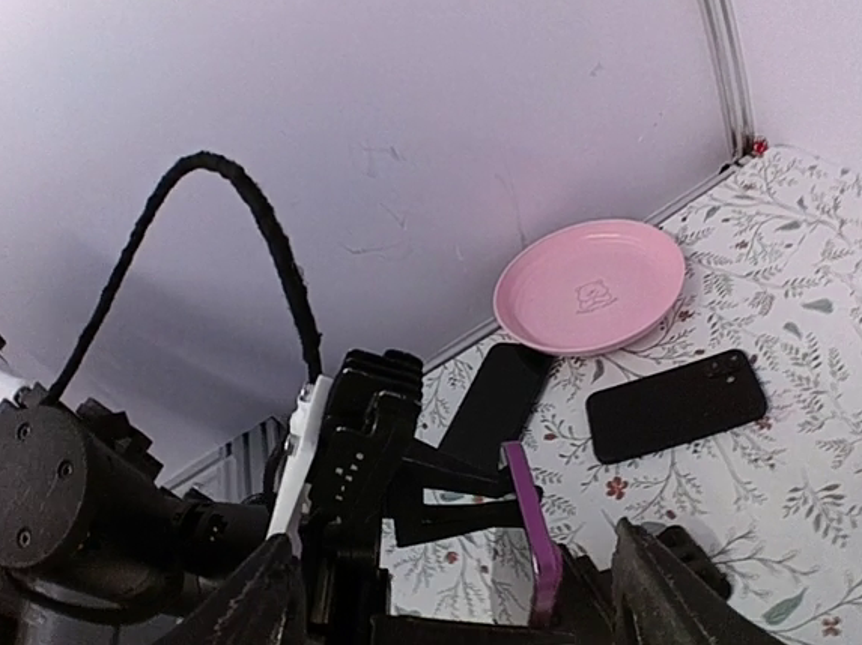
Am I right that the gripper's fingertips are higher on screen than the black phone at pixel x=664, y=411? no
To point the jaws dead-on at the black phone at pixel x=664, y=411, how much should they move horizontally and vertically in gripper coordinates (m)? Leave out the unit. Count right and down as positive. [0.173, 0.160]
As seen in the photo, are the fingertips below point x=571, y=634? no
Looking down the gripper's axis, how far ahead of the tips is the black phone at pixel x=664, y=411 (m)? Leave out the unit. 0.244
